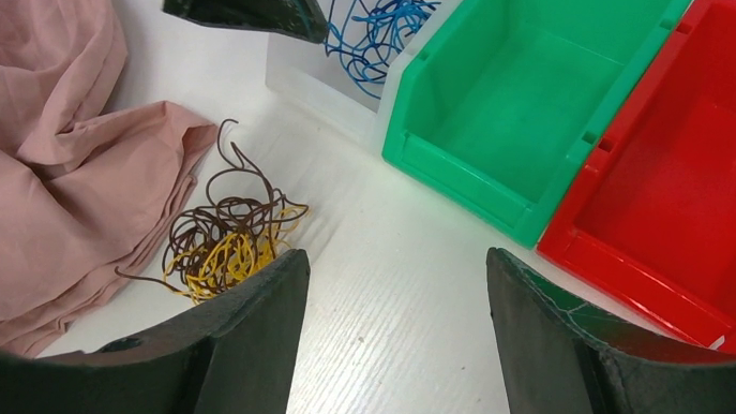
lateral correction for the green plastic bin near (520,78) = Right.
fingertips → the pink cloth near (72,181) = 35.9cm.
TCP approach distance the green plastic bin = 22.1cm.
